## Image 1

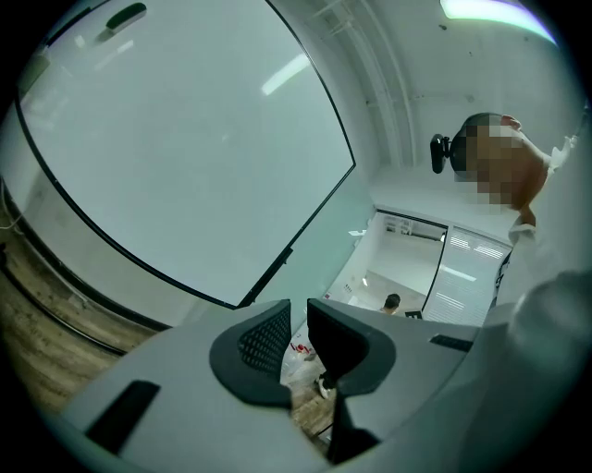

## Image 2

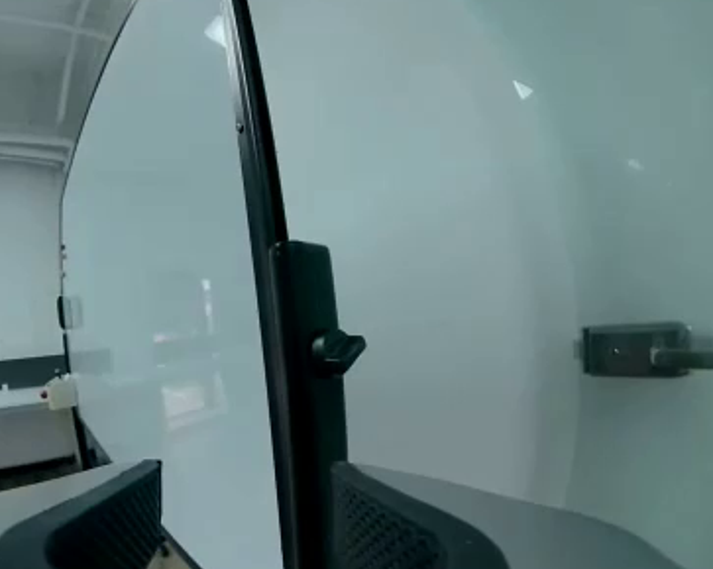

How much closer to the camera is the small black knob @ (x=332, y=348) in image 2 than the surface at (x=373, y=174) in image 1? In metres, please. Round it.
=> 1.8
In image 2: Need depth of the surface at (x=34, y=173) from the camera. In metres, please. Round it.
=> 1.6
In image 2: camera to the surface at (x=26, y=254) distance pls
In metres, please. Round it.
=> 1.5
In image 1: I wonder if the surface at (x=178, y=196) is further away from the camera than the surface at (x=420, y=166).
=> no
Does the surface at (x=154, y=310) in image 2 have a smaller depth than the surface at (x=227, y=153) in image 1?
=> yes
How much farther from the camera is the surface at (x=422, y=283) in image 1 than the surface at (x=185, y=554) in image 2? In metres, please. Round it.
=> 1.9
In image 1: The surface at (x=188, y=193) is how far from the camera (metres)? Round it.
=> 0.3
